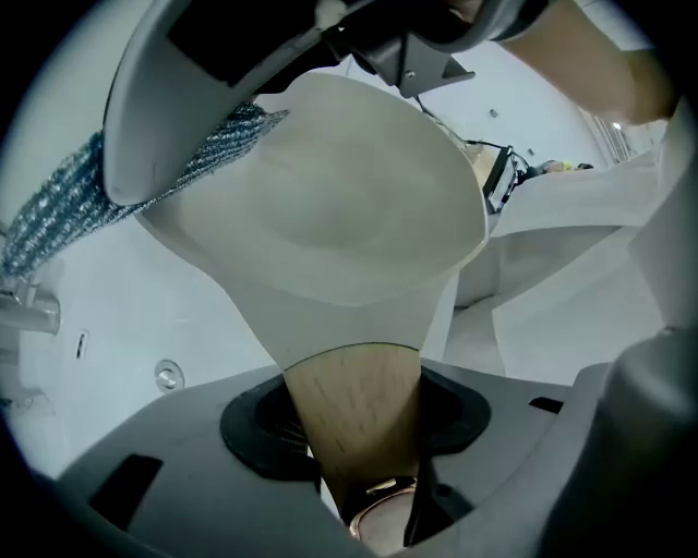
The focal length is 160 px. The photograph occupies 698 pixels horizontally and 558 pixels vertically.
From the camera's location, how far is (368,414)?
0.193 ft

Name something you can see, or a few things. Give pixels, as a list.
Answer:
- wooden handle (353,410)

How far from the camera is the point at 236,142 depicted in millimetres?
49

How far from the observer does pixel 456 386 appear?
2.15 inches

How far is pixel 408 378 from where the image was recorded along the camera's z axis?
0.067m

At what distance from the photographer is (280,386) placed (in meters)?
0.063
